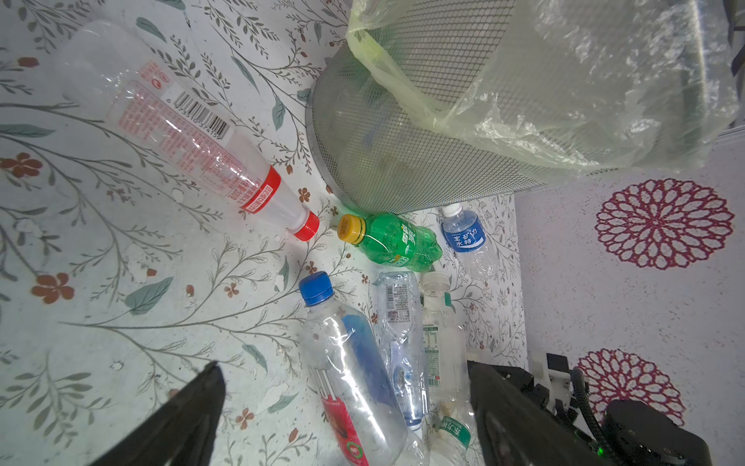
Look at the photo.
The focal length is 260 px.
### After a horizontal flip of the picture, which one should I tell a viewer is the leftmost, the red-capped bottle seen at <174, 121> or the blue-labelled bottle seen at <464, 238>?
the blue-labelled bottle

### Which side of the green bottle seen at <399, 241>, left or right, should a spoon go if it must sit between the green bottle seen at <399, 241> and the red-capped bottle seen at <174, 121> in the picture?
left

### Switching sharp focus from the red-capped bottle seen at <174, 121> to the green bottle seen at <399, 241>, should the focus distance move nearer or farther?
farther

